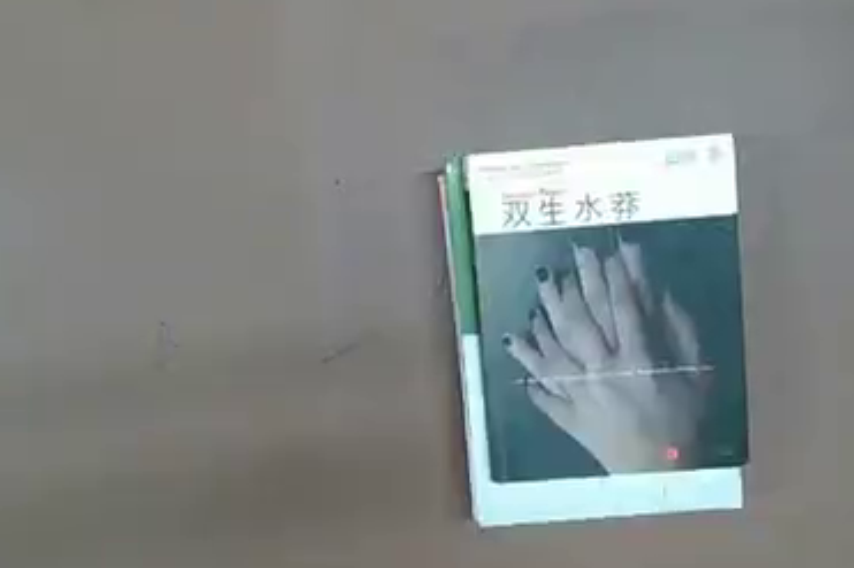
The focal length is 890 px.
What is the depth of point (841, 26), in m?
0.602
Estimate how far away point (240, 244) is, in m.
0.614
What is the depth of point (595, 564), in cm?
62.6
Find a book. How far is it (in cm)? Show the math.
Pixel: (592, 256)
Edge pixels: (585, 144), (613, 516)
Span in pixels = sqrt((613 - 585)^2 + (516 - 144)^2) = 373 px
True span ≈ 24.1 cm
Distance = focal length * true span / span in pixels = 890 * 24.1 / 373 = 57.5 cm
